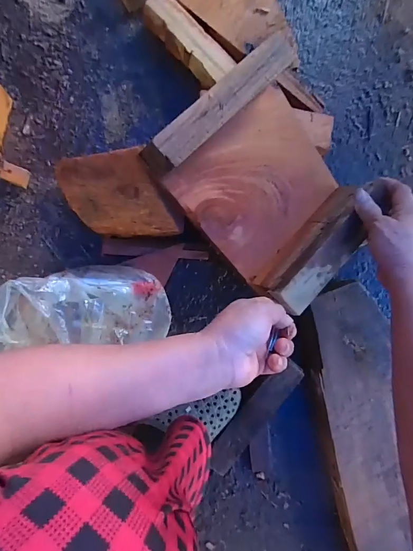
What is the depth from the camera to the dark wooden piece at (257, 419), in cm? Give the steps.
Edge pixels: (296, 364), (211, 468)
True size across the view ≈ 18.7 cm
Size in the image = √((296 − 211)² + (468 − 364)²) = 134 px
Focal length ≈ 350 px
Distance = focal length × true size / size in the image = 350 × 18.7 / 134 = 48.8 cm
